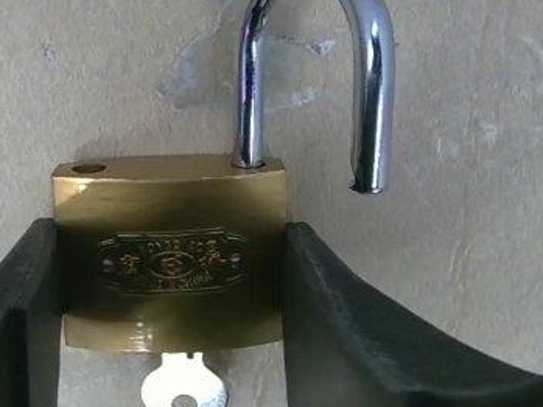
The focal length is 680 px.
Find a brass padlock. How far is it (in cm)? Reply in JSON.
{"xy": [170, 219], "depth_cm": 13.5}
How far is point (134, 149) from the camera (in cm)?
14.8
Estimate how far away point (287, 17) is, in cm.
14.0
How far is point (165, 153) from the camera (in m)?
0.148
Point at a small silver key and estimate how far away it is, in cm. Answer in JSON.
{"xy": [184, 390], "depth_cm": 15.6}
